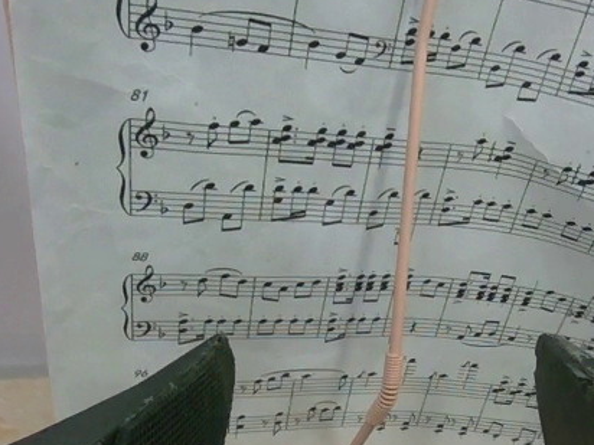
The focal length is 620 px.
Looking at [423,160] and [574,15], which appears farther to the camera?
[423,160]

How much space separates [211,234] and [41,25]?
0.193ft

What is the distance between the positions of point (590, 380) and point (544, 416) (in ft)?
0.100

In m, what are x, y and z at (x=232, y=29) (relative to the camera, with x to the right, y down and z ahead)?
(-0.013, -0.040, 0.138)

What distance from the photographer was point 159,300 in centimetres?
17.0

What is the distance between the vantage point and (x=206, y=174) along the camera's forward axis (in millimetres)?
154

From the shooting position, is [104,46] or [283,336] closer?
[104,46]

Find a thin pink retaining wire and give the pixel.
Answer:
[405, 212]

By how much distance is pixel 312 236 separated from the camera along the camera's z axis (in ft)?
0.554

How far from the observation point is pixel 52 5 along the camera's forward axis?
0.425ft

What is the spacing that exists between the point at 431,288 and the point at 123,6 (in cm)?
11.0

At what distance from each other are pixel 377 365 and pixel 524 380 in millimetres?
52

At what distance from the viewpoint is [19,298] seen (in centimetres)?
75.9

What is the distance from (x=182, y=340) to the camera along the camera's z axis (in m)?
0.179

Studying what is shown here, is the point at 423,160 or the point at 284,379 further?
the point at 284,379

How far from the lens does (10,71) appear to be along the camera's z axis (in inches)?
23.80

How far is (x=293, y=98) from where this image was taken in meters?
0.148

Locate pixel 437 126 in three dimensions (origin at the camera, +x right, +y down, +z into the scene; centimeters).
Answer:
(3.6, -2.5, 15.8)
